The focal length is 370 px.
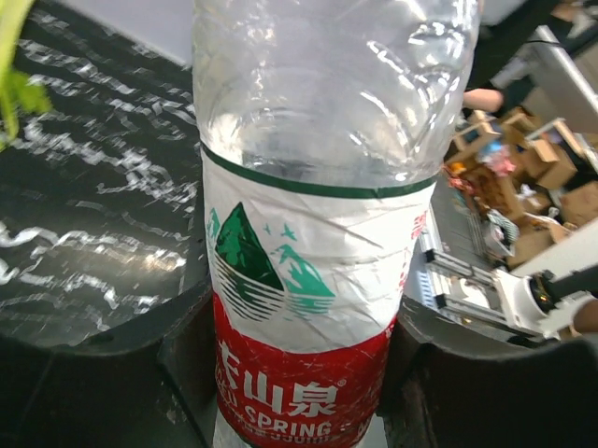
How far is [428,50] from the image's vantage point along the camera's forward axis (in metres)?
0.065

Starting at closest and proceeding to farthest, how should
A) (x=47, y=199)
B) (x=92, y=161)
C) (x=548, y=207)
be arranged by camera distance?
(x=47, y=199) < (x=92, y=161) < (x=548, y=207)

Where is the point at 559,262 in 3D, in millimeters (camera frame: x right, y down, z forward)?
(1610, 220, 2241)

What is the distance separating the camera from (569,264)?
217.5cm

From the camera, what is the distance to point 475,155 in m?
3.432

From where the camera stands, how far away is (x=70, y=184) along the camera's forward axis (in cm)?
43.7

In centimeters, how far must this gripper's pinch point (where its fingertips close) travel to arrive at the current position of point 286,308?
7.5

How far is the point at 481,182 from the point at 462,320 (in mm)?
3051

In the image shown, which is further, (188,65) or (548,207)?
(548,207)

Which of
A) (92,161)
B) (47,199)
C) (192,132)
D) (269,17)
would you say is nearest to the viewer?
(269,17)

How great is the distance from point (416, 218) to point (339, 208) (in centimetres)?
2.1

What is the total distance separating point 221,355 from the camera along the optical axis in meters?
0.093

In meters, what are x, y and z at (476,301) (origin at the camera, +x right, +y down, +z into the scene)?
(0.425, 0.180, 0.875)

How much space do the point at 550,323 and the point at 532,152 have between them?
9.765 feet

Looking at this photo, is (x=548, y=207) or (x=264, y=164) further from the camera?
(x=548, y=207)

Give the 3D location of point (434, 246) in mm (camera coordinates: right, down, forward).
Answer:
(334, 48, 903)

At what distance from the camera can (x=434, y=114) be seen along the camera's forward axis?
6.9 centimetres

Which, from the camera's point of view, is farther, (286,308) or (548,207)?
(548,207)

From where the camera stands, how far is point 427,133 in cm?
6.9

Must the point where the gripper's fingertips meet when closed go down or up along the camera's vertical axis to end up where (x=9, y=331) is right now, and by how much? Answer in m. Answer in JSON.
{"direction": "down", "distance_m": 0.079}

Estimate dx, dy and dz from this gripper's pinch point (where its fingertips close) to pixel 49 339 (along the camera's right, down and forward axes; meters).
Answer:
(-0.246, 0.091, 0.207)

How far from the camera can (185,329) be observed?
0.086 meters

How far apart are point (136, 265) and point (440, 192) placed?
9.717ft

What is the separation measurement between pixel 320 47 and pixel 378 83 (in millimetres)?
12

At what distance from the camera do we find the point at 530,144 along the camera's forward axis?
3.418 metres

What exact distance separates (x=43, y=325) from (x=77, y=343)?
3.6 centimetres

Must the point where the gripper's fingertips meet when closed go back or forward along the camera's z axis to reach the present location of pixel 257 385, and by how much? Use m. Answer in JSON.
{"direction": "back", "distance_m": 0.063}
